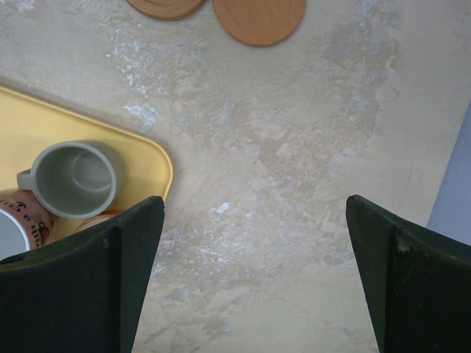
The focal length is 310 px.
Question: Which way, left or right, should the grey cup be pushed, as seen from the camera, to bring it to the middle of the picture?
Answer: right

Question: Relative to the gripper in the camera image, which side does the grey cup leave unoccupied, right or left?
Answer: right

